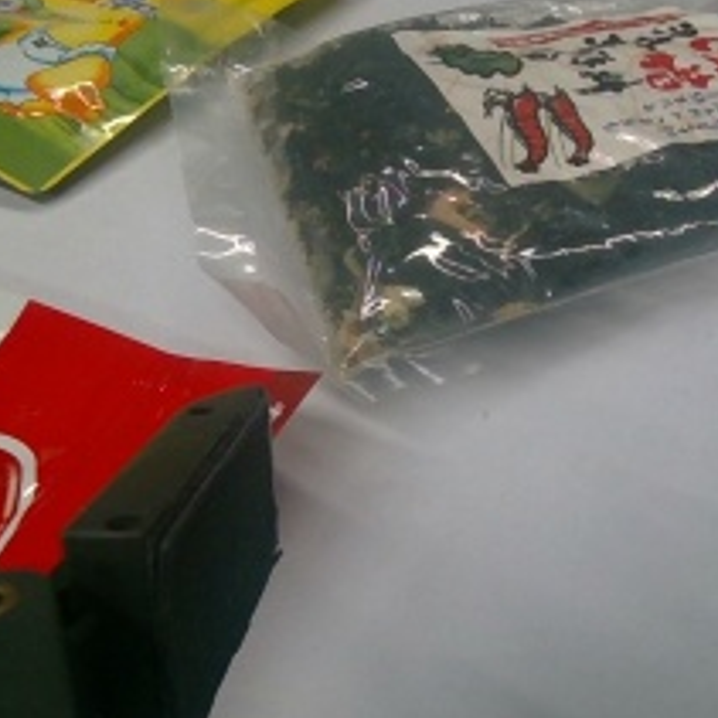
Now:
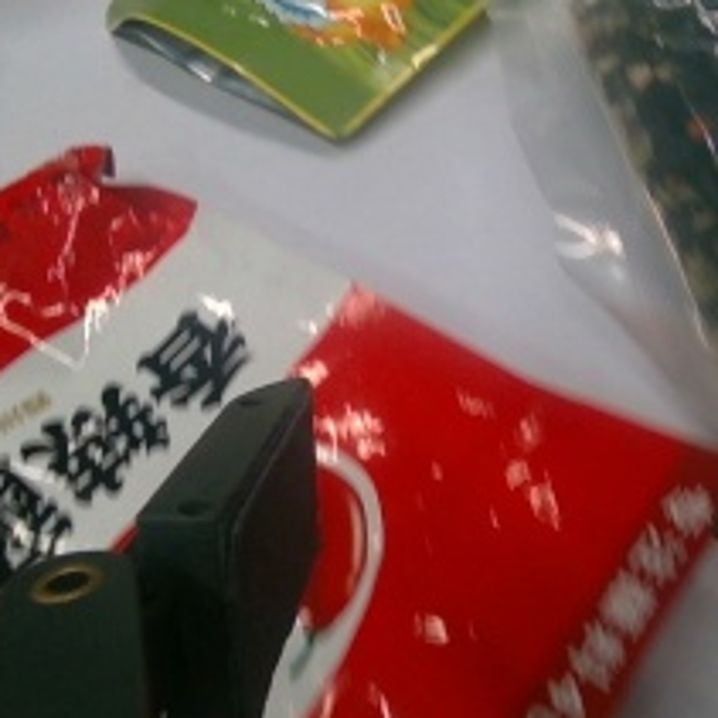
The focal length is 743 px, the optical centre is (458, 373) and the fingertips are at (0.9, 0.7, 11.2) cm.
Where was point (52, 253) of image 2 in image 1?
out of view
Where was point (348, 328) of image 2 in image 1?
[22, 337]
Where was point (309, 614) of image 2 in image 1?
out of view
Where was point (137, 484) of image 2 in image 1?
out of view
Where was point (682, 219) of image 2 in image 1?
[309, 229]
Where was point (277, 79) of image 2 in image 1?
out of view
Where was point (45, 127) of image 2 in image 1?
out of view
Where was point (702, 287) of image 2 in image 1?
[321, 276]
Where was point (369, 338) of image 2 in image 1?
[40, 343]
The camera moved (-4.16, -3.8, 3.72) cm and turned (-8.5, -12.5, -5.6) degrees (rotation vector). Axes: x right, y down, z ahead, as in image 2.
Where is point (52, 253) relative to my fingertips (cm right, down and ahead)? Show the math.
In image 1: out of view, so can't triangulate
Depth by eye ≈ 19.0 cm
Right of the camera = (x − centre x) × depth / focal length = (52 − 458) × 19.0 / 743 = -10.4 cm
Down from the camera = (y − centre y) × depth / focal length = (253 − 373) × 19.0 / 743 = -3.1 cm
From the fingertips = (right, down, depth) − fingertips = (-10.4, -3.1, 19.0) − (0.9, 0.7, 11.2) = (-11.3, -3.8, 7.8) cm
Between the fingers? no
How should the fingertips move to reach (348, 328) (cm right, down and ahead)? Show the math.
In image 1: (22, 337)
Lens distortion: small
Without the rotation = (22, 337) rotated by (8.5, 12.5, 5.6) degrees = (221, 201)
Parallax in x = 221 − 348 = -127 px
Pixels from centre = 221 − 458 = -237 px
Depth = (focal length × move right − pixels from centre × move ahead) / parallax = (743 × (-4.16) − (-237) × 3.72) / (-127) = (-3090.88 − (-881.64)) / (-127) = -2209.24 / (-127) = 17.4 cm
Right of the camera = (x − centre x) × depth / focal length = (348 − 458) × 17.4 / 743 = -2.6 cm
Down from the camera = (y − centre y) × depth / focal length = (328 − 373) × 17.4 / 743 = -1.1 cm
From the fingertips = (right, down, depth) − fingertips = (-2.6, -1.1, 17.4) − (0.9, 0.7, 11.2) = (-3.5, -1.8, 6.2) cm
Between the fingers? no
